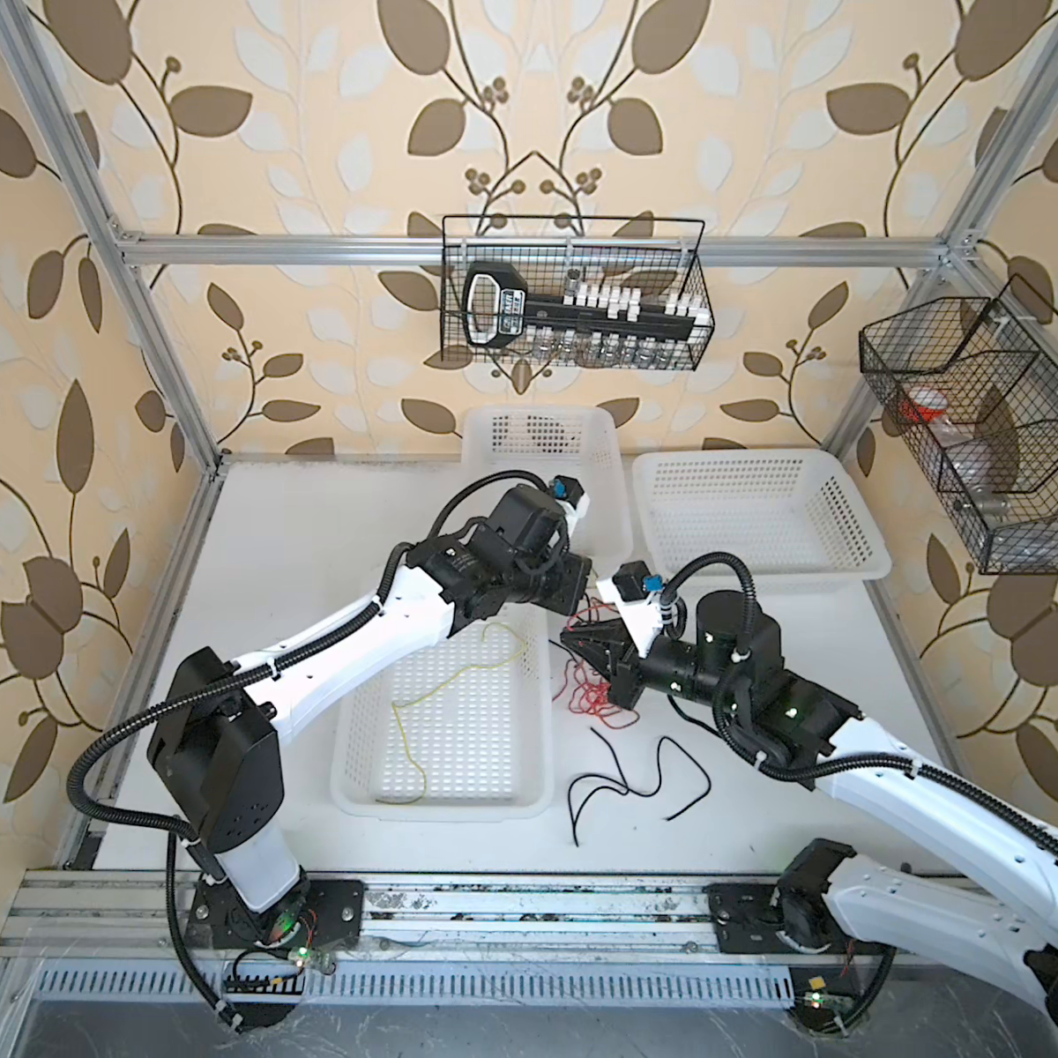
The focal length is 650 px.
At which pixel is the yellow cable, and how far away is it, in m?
(508, 660), 0.949 m
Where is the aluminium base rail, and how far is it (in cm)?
(610, 919), 76.2 cm
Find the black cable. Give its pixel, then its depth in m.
(584, 785), 0.840 m
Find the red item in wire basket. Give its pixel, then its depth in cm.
(929, 414), 82.1 cm
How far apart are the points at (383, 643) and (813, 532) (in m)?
0.87
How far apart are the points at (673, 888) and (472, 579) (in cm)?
50.4
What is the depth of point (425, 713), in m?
0.91
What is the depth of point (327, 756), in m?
0.77
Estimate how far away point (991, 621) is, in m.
0.88
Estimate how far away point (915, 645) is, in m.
1.02
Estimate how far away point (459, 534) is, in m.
0.64
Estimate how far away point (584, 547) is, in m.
1.09
